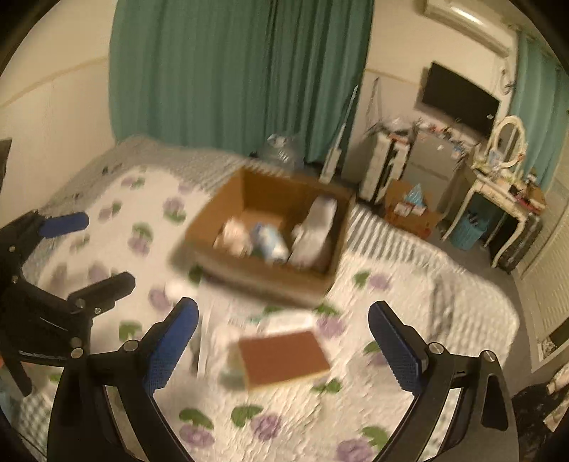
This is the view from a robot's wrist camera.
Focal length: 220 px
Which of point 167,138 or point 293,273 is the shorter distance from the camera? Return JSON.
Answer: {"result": "point 293,273"}
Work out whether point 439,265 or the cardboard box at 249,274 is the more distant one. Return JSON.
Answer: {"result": "point 439,265"}
